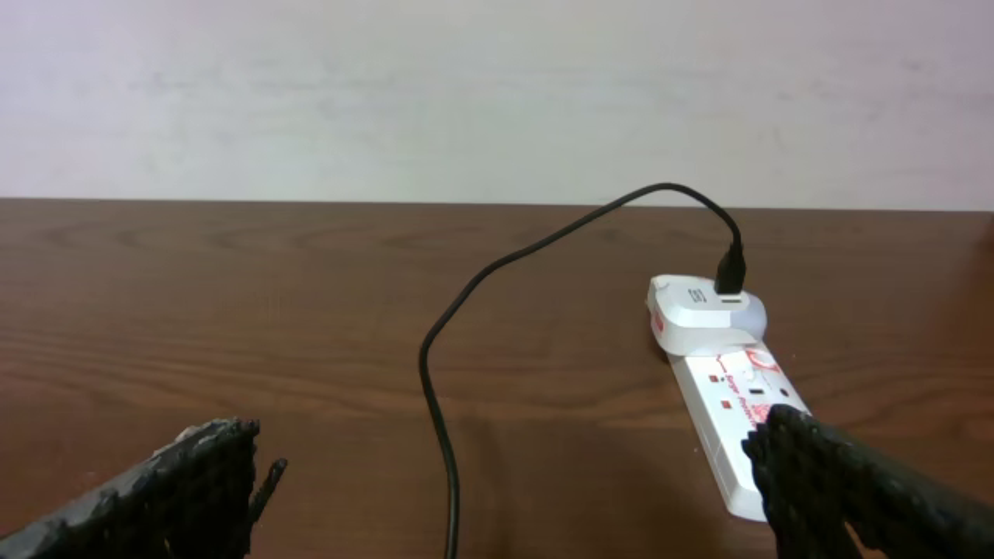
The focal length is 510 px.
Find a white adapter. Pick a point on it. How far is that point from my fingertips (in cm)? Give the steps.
Where the fingertips would meet: at (491, 462), depth ≈ 9.5 cm
White adapter: at (709, 325), depth ≈ 32.0 cm
Forward = object depth − fingertip depth = 32.0 − 9.5 = 22.5 cm
Right of the fingertips ≈ 13.8 cm
Down from the fingertips ≈ -0.4 cm
Total distance = √(forward² + right² + down²) = √(22.5² + 13.8² + (-0.4)²) = 26.4 cm
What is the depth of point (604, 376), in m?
0.355
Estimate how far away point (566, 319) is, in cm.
41.5
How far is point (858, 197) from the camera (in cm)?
59.6
